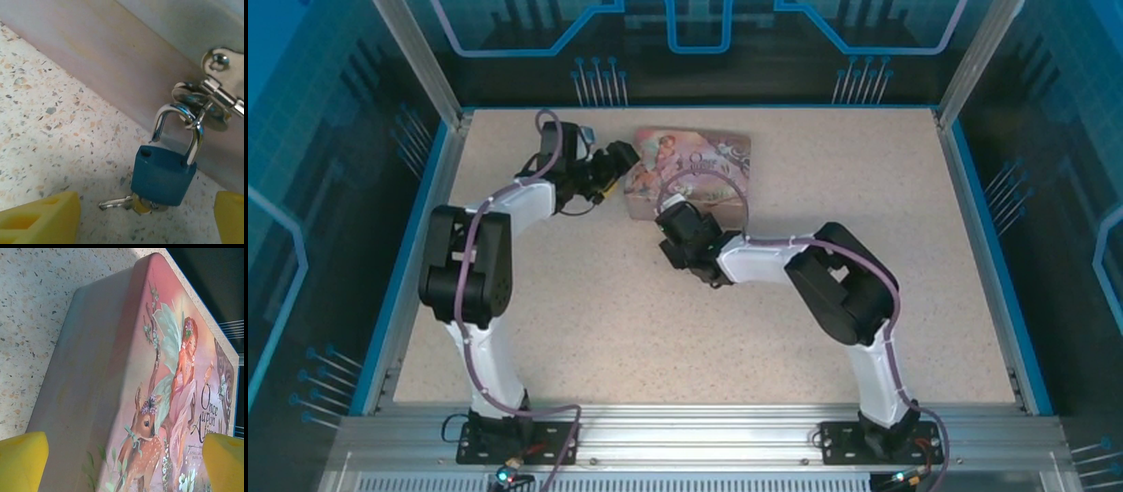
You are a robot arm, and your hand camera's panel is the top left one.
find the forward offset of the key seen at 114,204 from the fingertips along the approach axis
About 0.3 inches
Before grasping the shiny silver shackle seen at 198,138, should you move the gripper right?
Yep
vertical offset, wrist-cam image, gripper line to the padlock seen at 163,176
Up: 0.7 inches
